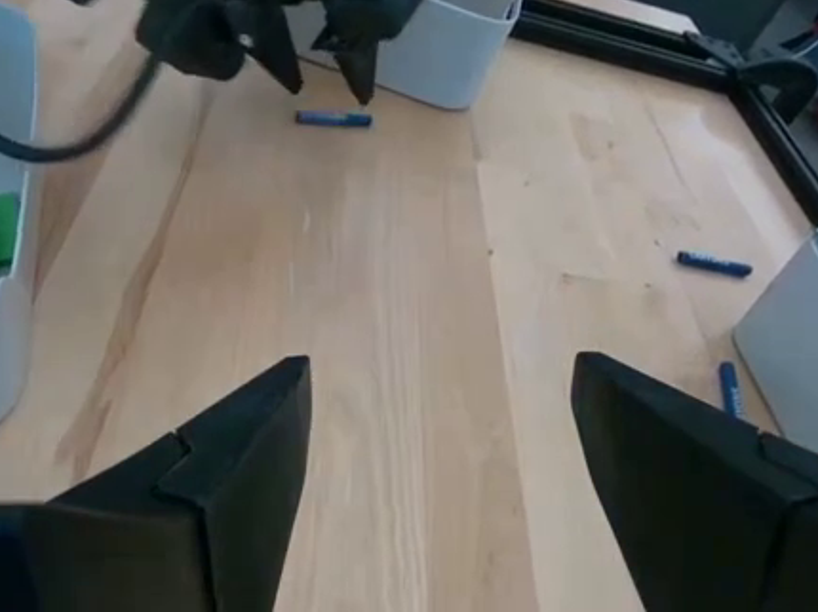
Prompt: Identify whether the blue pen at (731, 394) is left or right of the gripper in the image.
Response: Right, that's it.

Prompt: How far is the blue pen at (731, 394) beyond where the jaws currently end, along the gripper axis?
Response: 20.7 centimetres more.

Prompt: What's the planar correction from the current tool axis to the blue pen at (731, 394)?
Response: You'd move 18.9 centimetres to the right and 13.3 centimetres down.

